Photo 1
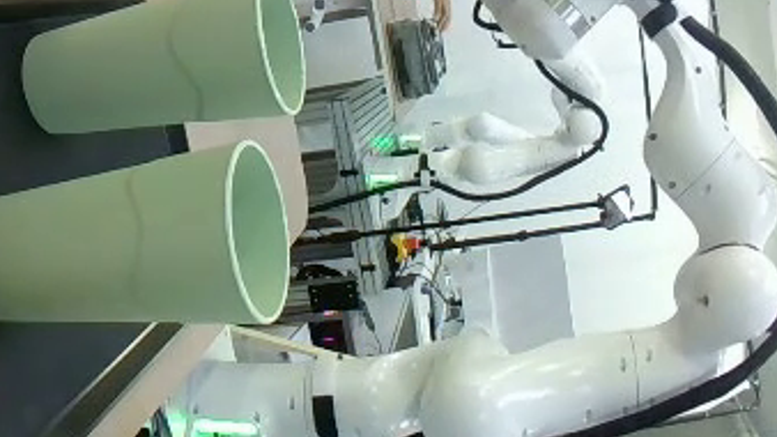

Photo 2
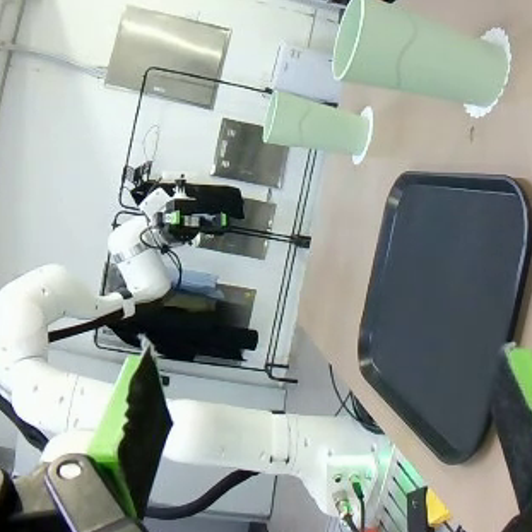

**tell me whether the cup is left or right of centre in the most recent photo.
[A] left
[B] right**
[B]

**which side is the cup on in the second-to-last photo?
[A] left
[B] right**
[A]

